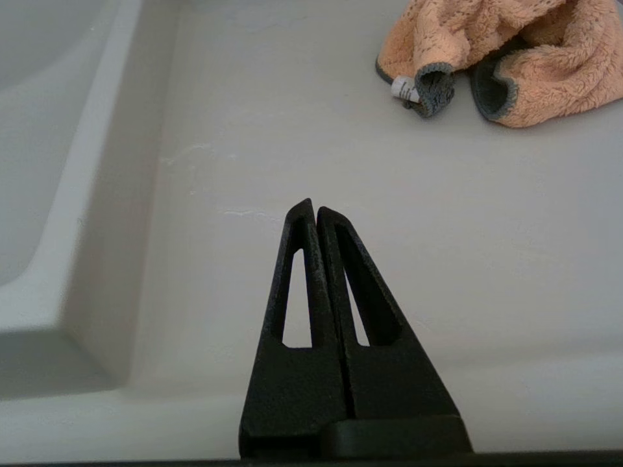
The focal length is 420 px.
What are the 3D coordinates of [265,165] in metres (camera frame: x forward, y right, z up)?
(0.258, -0.029, 0.042)

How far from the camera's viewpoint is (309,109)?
0.947 feet

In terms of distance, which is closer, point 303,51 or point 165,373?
point 165,373

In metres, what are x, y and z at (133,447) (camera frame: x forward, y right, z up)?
(0.172, -0.076, -0.091)

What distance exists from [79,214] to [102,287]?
3.3cm

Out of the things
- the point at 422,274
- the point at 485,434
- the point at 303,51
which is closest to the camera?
the point at 485,434

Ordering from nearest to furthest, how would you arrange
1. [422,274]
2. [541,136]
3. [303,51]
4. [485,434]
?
[485,434] → [422,274] → [541,136] → [303,51]

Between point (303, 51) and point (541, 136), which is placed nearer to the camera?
point (541, 136)

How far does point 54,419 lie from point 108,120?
0.471 feet

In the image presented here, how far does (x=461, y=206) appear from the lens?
0.239 meters

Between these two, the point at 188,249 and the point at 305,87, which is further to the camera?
the point at 305,87

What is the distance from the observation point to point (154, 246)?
0.751 ft

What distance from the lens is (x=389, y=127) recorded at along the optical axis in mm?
277

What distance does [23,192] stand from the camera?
278 millimetres

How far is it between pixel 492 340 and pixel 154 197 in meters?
0.198

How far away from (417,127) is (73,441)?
0.840ft

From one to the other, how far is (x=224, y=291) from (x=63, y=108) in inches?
9.26

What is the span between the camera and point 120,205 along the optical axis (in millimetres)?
205

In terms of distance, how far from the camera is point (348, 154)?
26.3 cm

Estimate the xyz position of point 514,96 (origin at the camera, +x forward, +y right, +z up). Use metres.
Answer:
(0.255, 0.121, 0.082)

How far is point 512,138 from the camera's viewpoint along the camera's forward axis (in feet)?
0.882

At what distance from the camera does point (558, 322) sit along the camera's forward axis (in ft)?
0.654

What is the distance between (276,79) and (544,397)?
258 millimetres
